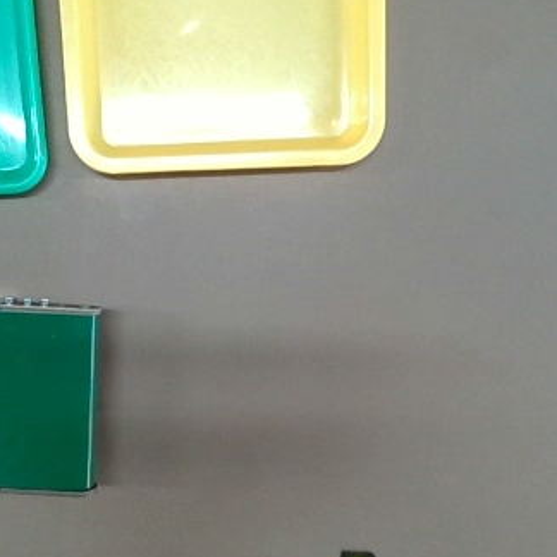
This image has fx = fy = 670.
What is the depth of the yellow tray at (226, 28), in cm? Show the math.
Real size: about 26.4 cm
Edges: (64, 41), (384, 41)
Apparent size = 384 - 64 = 320 px
Distance from the camera = focal length * real size / apparent size = 670 * 26.4 / 320 = 55.3 cm
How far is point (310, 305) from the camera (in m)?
0.60
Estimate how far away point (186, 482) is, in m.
0.63
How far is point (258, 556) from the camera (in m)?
0.64
